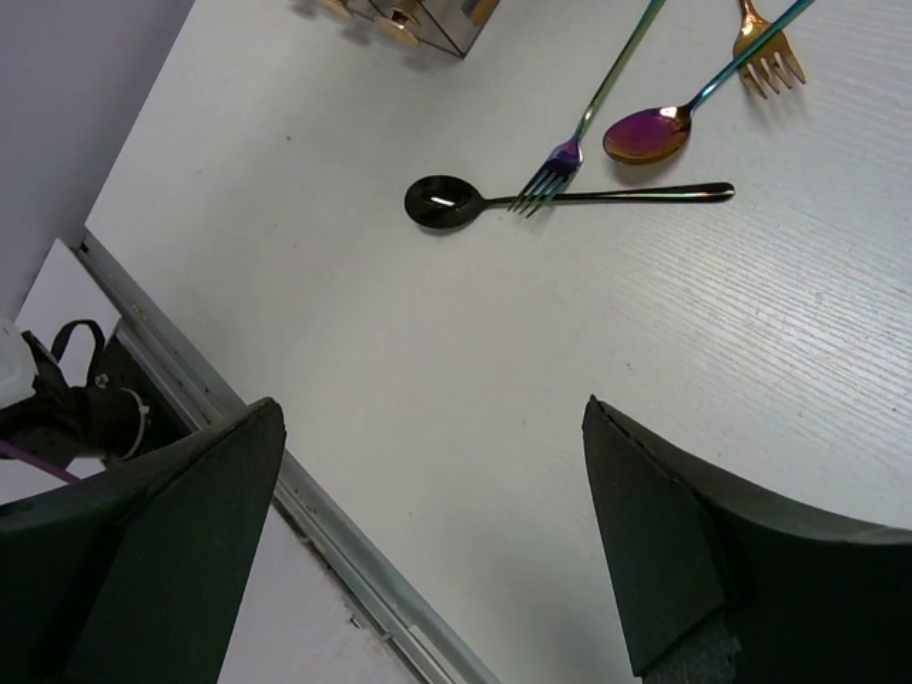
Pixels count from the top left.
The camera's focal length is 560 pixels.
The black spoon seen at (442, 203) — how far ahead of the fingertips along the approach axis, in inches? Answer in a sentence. The approach depth from the fingertips to the black spoon seen at (442, 203) is about 9.4 inches.
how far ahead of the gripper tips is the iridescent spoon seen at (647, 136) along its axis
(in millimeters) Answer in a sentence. In the gripper's forward direction, the gap from the tips to the iridescent spoon seen at (647, 136) measures 216 millimeters.
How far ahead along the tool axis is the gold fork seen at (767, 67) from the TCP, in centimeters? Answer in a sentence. The forward distance from the fingertips along the gripper's pointing direction to the gold fork seen at (767, 67) is 23.8 centimeters.
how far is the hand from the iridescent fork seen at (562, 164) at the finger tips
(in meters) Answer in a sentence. The distance separating the iridescent fork seen at (562, 164) from the fingertips is 0.261 meters.
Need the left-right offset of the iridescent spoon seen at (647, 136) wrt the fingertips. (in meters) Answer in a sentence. The left/right gap between the gripper fingers and the iridescent spoon seen at (647, 136) measures 0.115 meters to the right.
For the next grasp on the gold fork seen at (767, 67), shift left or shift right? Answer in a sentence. To reach the gold fork seen at (767, 67), the hand has to go right.
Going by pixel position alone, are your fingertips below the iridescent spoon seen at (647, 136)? Yes.
